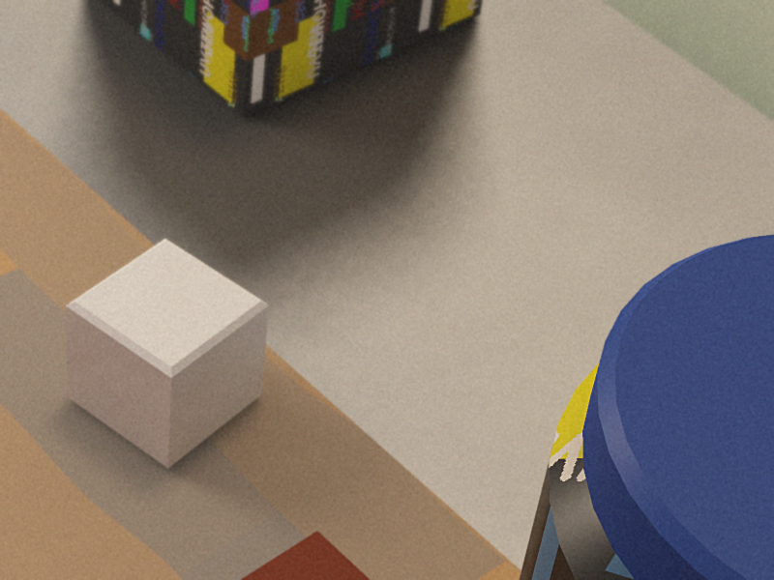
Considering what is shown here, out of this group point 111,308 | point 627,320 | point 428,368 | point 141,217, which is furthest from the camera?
point 141,217

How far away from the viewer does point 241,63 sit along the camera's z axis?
1.615 ft

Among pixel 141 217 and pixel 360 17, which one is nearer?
pixel 141 217

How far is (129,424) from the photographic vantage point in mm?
403

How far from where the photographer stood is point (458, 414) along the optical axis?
16.89 inches

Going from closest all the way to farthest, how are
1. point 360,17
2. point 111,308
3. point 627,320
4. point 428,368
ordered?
1. point 627,320
2. point 111,308
3. point 428,368
4. point 360,17

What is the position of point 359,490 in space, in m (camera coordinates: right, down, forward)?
(-0.006, 0.045, 0.405)

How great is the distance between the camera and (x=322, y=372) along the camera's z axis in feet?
1.425

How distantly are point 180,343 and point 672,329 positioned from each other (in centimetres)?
16.2

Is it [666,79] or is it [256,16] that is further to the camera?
[666,79]

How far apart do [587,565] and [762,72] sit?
570 millimetres

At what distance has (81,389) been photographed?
1.339 ft

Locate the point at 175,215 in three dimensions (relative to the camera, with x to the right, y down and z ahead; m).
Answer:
(-0.055, -0.019, 0.471)

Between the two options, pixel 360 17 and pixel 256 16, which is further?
pixel 360 17

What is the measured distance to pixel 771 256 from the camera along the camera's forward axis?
26.3cm

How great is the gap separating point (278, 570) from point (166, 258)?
0.300 ft

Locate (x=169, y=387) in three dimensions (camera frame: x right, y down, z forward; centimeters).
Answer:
(-4.6, 2.1, 38.4)

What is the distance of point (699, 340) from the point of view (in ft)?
0.814

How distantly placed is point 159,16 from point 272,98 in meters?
0.041

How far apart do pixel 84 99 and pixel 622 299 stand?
0.521ft

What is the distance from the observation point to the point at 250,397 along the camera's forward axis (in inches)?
16.42

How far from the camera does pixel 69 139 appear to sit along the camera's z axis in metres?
0.489
